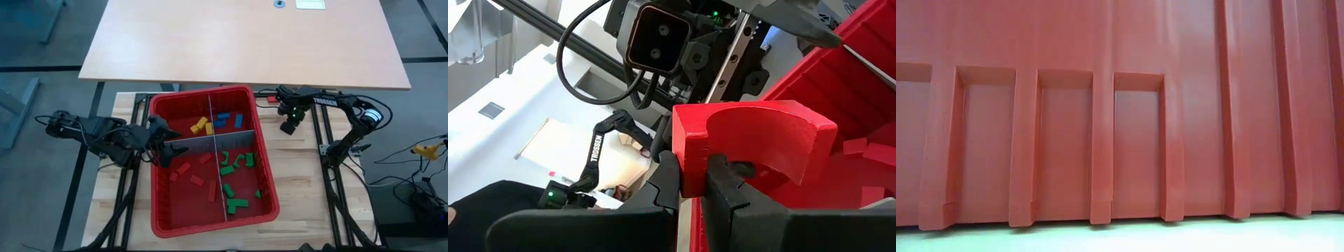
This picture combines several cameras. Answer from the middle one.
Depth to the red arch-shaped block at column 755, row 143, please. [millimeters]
I'd estimate 119 millimeters.
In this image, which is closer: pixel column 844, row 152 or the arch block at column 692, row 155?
The arch block at column 692, row 155.
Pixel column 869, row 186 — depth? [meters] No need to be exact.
I'd say 0.39 meters.
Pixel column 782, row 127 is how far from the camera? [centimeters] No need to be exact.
About 11 centimeters.
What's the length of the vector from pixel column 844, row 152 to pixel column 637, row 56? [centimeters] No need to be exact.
Best guess: 44 centimeters.
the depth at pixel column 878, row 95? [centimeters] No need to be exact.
Approximately 37 centimeters.
